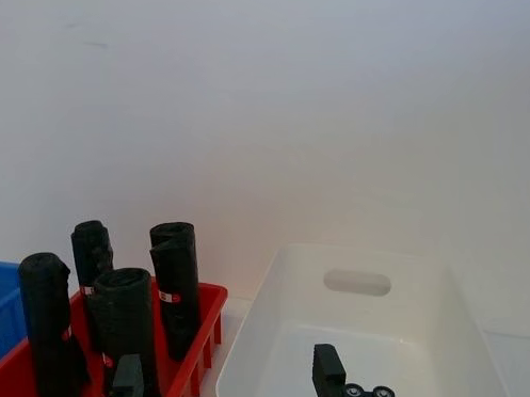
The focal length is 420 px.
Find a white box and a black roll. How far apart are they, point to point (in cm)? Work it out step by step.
White box: pixel (391, 311), depth ≈ 50.1 cm
Black roll: pixel (173, 241), depth ≈ 42.5 cm
Offset in the image plane ≈ 26.7 cm
Depth offset = 50.1 - 42.5 = 7.6 cm
Straight-line distance = √(offset in the image plane² + depth offset²) = √(26.7² + 7.6²) = 27.8 cm
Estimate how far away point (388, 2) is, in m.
0.43
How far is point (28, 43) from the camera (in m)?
0.57
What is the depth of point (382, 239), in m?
0.53
